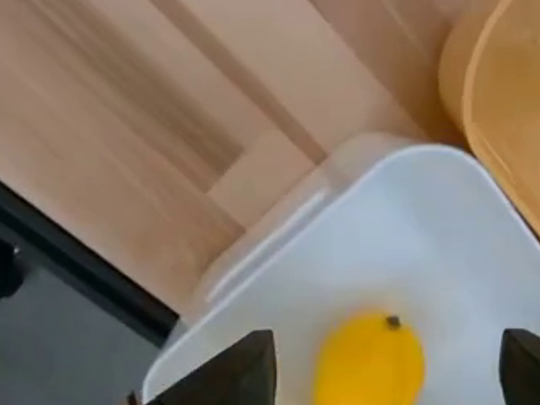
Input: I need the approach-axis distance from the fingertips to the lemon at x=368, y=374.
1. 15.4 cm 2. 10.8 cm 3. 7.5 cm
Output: 2
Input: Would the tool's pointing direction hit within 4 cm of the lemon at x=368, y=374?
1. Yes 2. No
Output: 2
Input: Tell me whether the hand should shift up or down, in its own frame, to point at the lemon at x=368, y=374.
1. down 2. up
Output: 1
